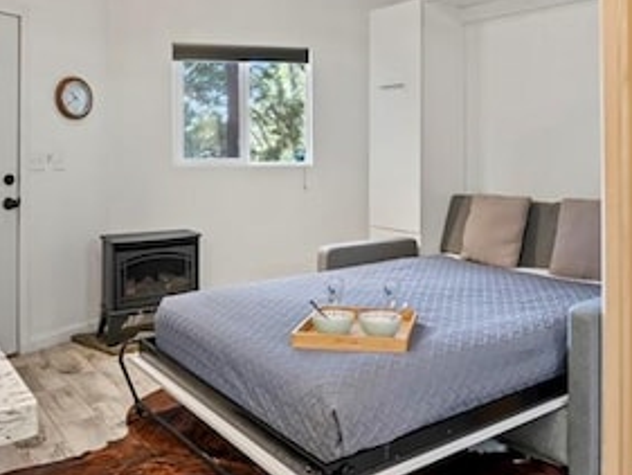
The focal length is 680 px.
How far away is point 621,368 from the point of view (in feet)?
8.43

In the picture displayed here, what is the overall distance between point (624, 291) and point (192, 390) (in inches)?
67.8

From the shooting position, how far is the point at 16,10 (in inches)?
173

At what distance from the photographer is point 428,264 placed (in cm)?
406

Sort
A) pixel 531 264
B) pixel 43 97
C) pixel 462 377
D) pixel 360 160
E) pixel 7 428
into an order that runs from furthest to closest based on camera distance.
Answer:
1. pixel 360 160
2. pixel 43 97
3. pixel 531 264
4. pixel 462 377
5. pixel 7 428

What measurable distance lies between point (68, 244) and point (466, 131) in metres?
2.82

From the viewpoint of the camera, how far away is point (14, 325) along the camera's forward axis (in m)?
4.64

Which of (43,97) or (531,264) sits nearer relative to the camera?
(531,264)

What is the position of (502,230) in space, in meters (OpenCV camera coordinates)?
(1.13, -0.05, 4.02)

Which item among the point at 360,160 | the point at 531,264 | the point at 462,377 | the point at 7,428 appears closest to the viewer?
the point at 7,428

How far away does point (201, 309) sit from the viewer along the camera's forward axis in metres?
3.05

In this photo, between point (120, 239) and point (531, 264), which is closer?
point (531, 264)

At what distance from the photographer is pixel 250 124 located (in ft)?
17.4

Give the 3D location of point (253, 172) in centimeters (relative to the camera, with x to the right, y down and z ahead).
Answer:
(-46, -52, 531)

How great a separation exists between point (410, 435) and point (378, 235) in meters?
2.59

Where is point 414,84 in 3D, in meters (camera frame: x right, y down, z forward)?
(0.67, -1.03, 4.40)

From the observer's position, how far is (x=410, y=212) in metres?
4.55

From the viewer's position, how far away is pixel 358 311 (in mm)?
2732

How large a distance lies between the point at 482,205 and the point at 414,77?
0.97 m

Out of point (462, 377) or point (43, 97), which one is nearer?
point (462, 377)

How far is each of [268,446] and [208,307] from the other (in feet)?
2.78

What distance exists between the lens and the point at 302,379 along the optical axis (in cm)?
229

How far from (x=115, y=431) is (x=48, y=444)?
28cm
